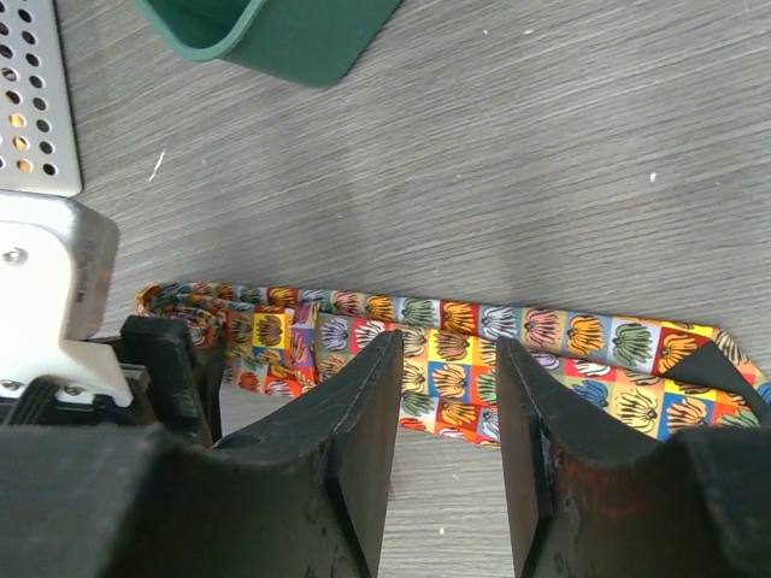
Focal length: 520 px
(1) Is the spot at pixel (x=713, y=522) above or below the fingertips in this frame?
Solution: below
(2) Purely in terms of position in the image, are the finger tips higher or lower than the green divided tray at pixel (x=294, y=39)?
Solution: lower
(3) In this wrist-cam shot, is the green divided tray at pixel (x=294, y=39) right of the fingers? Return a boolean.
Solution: false
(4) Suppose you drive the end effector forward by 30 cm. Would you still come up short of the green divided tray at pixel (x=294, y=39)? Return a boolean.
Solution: false
